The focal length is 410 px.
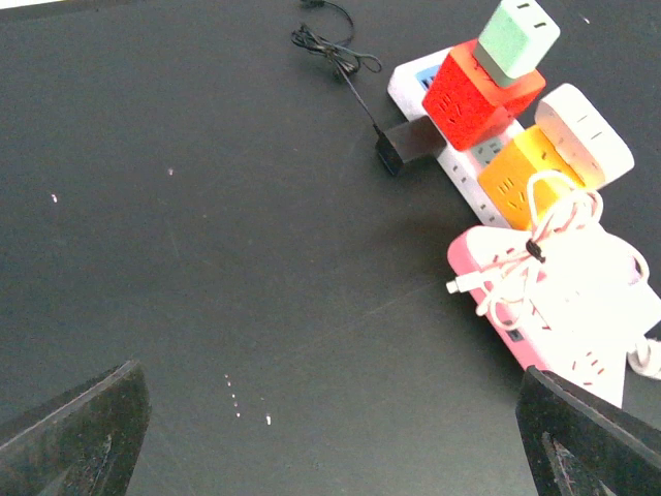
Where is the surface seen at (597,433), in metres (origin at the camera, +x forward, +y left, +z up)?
(0.068, -0.045, -0.031)

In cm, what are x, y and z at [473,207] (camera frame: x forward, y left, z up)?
(35.3, -12.4, 3.8)

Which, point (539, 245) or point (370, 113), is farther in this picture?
point (370, 113)

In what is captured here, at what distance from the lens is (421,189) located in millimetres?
360

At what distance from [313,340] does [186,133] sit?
202 millimetres

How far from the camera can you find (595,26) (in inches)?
19.15

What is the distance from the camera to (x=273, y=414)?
0.905 ft

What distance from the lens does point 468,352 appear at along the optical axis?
314mm

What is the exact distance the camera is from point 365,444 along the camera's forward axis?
0.28 m

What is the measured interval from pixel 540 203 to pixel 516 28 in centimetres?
11.4

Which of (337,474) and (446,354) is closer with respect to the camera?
(337,474)

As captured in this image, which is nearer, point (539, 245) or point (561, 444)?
point (561, 444)

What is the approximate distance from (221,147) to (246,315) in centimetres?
14.5

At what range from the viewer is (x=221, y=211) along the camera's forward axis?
32.2 centimetres

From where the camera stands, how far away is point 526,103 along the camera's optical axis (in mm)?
310

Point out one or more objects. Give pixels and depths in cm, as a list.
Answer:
- thin black lead (332, 47): 38.6 cm

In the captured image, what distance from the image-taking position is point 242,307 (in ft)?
0.98

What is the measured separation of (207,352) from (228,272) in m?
0.06
